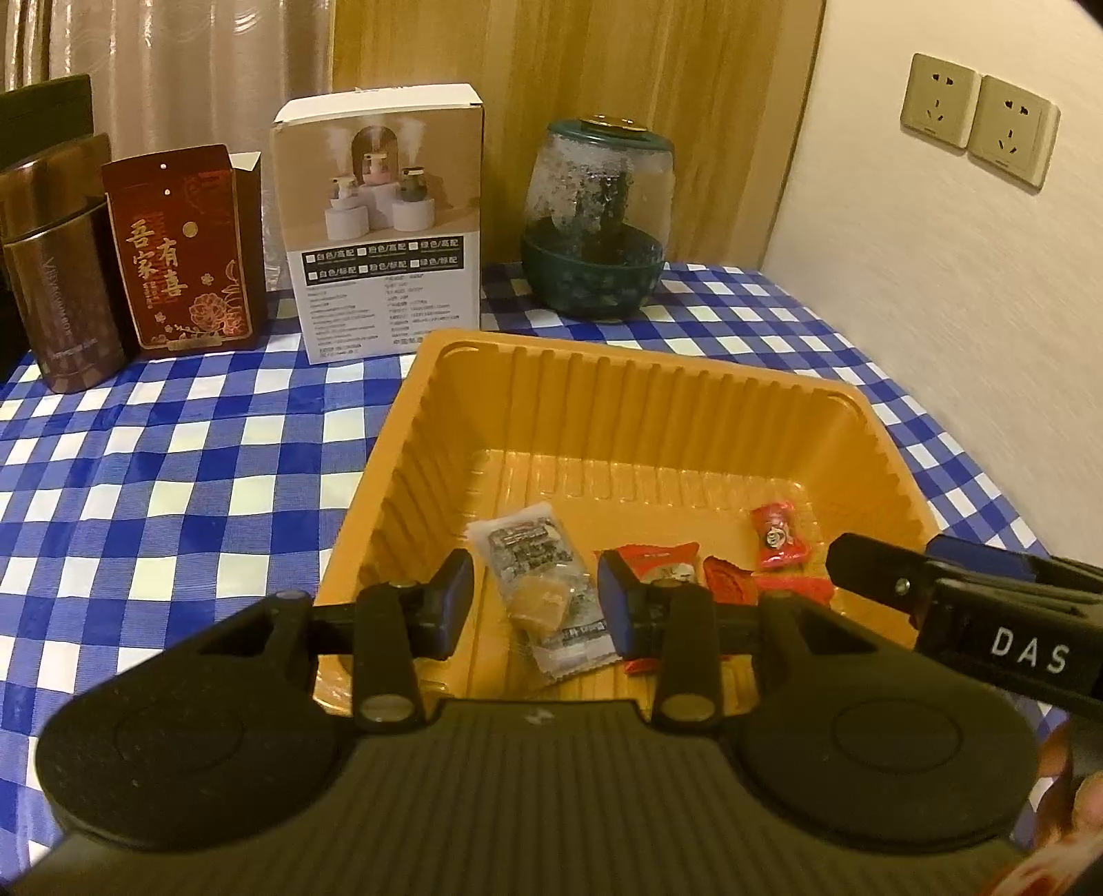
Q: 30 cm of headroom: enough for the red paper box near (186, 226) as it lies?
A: Yep.
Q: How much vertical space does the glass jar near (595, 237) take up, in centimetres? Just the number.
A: 16.1
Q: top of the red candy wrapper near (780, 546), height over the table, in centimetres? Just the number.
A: 1.8
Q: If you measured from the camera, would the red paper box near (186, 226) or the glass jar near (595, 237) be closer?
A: red paper box
